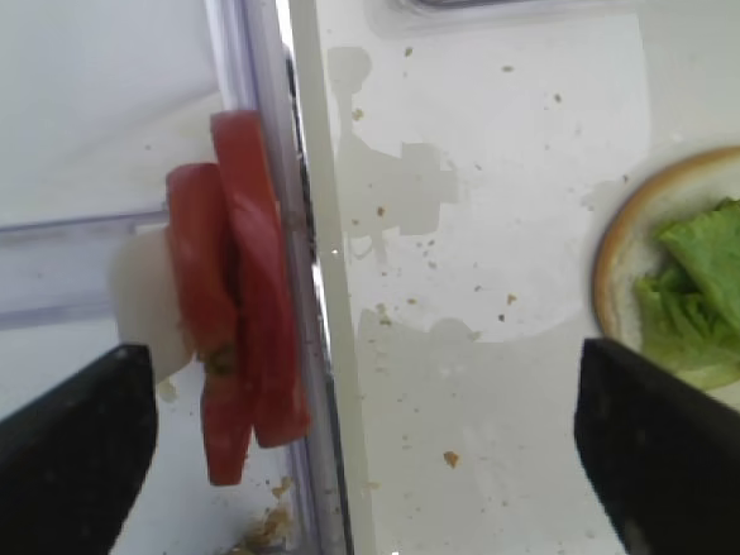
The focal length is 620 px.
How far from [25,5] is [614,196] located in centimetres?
19.5

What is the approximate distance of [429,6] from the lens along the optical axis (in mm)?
188

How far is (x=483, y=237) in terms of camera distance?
21.3cm

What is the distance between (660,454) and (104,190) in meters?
0.18

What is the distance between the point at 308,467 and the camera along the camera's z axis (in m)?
0.24

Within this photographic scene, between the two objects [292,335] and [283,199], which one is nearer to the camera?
[292,335]

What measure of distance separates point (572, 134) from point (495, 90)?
3.0 cm

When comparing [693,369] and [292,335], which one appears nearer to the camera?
[292,335]

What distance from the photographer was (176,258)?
6.00 inches

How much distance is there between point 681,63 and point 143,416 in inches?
7.59

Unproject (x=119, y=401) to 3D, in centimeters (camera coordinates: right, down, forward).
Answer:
(-3.8, 1.9, 9.5)

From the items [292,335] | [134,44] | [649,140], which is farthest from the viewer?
[649,140]

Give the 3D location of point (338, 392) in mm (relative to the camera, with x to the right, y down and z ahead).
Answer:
(-11, 41, 227)

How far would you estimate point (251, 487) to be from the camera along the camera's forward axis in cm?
23.8

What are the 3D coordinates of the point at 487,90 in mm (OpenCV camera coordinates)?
(38, -60, 198)

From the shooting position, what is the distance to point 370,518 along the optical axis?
24.4 cm

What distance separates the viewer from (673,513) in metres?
0.08

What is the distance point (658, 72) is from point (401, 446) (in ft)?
0.52

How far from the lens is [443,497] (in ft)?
0.80

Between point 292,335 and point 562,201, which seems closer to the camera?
point 292,335

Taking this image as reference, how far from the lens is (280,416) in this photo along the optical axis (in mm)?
164

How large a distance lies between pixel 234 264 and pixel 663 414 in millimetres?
102

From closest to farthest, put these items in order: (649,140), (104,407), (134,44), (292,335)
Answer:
(104,407) < (292,335) < (134,44) < (649,140)
